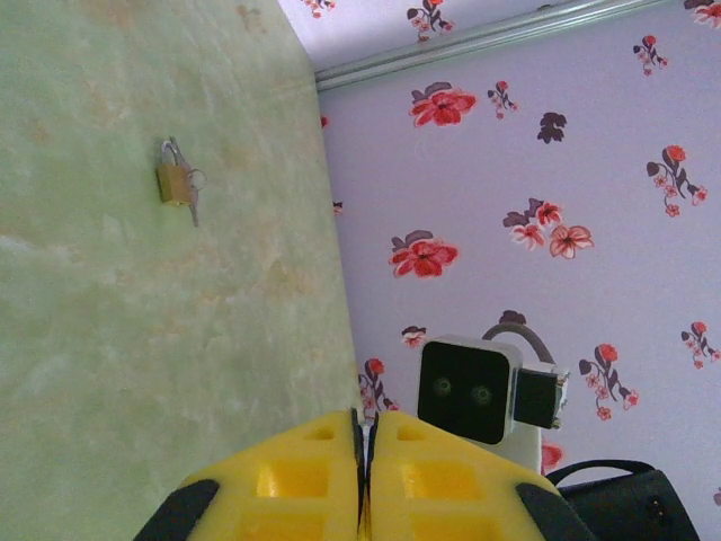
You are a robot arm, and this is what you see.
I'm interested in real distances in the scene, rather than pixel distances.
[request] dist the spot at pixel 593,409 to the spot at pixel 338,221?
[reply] 52.4 cm
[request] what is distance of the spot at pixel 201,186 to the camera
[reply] 33.7 cm
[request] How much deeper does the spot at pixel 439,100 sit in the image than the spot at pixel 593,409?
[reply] 10.7 cm
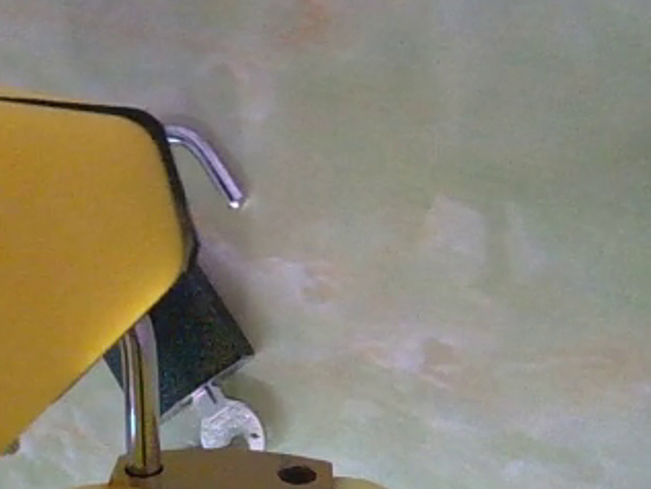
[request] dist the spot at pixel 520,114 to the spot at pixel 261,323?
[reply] 7.2 cm
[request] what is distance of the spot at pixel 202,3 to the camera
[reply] 18.5 cm
